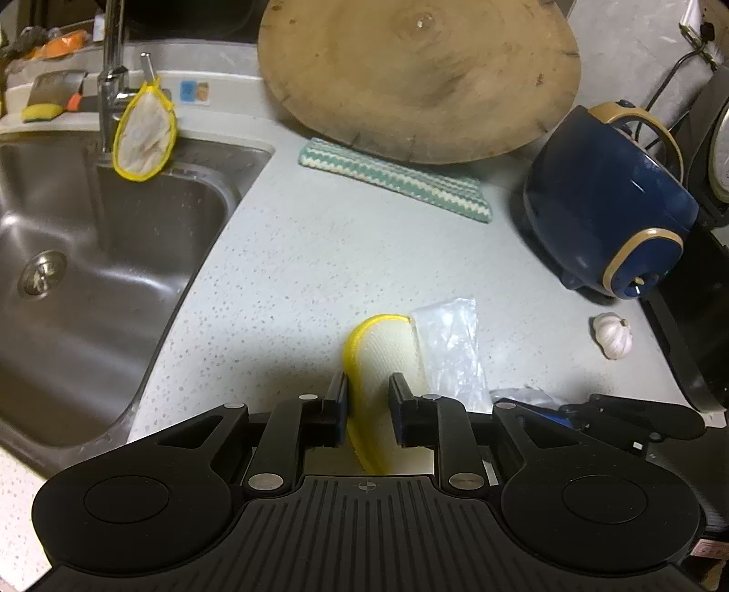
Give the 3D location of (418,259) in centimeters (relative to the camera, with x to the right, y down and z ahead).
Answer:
(4.9, -3.8, 30.8)

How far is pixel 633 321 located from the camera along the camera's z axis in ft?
1.22

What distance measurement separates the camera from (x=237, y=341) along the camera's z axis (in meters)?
0.20

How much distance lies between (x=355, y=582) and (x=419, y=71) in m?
0.43

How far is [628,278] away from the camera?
28.5 centimetres

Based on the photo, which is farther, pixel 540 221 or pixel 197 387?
pixel 540 221

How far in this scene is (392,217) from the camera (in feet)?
1.12

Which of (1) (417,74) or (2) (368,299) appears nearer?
(2) (368,299)

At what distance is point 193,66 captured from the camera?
1.222 feet

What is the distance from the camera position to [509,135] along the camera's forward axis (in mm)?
355

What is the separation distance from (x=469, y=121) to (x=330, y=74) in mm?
175

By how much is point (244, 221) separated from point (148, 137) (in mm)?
198

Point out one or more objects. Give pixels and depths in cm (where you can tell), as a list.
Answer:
- big round wooden board (419, 78): 33.3 cm
- garlic bulb (613, 335): 28.6 cm
- blue pot (606, 205): 26.7 cm
- mesh pouch (144, 132)
- steel sink (91, 237): 42.7 cm
- striped cloth (397, 178): 36.5 cm

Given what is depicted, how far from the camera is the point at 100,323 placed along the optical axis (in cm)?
39.0

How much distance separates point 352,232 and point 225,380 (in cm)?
17.8

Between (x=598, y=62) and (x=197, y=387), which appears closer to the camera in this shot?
(x=197, y=387)

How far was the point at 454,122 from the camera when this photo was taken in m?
0.36

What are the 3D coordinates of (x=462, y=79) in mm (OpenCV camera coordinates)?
(114, -259, 328)
